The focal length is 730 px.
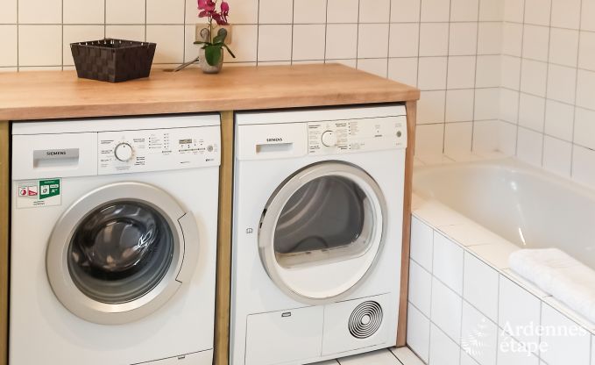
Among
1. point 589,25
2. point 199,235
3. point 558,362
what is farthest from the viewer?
point 589,25

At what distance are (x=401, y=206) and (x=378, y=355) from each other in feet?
1.78

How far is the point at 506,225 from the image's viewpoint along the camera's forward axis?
305 centimetres

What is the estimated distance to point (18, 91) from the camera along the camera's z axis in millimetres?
2160

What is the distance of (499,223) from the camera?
10.1ft

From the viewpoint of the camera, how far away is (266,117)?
7.36 ft

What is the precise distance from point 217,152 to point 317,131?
1.07 ft

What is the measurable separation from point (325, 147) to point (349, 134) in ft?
0.31

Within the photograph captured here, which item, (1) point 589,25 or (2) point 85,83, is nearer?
(2) point 85,83

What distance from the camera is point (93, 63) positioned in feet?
7.82

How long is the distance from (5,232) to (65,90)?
1.52ft

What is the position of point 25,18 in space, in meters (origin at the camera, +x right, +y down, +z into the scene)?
(-0.93, -0.56, 2.51)

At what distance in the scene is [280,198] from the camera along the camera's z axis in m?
2.25

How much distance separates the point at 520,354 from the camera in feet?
6.64

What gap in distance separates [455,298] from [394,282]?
0.28 meters

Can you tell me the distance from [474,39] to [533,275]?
1.55 metres

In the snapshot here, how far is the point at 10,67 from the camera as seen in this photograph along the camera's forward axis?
8.33ft

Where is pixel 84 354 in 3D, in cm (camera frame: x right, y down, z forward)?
(-63, 51, 216)

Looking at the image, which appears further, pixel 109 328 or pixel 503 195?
pixel 503 195

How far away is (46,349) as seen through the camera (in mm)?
2107

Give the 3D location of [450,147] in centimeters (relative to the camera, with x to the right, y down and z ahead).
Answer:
(69, -16, 330)

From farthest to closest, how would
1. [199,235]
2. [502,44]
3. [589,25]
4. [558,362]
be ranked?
1. [502,44]
2. [589,25]
3. [199,235]
4. [558,362]

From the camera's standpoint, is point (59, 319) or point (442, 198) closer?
point (59, 319)
